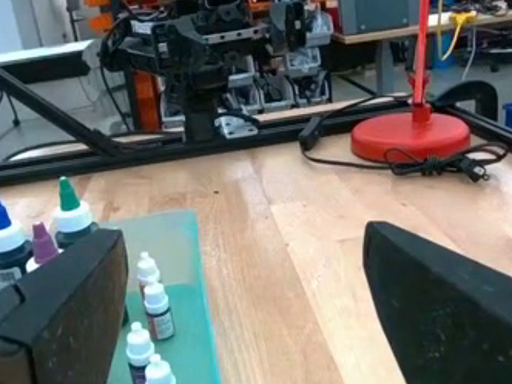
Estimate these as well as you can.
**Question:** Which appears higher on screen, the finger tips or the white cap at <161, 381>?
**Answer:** the finger tips

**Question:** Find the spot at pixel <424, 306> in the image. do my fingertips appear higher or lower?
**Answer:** higher

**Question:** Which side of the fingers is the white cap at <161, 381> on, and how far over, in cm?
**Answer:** 3.3 centimetres to the left

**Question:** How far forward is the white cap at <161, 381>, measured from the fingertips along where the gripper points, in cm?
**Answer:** 12.3 centimetres

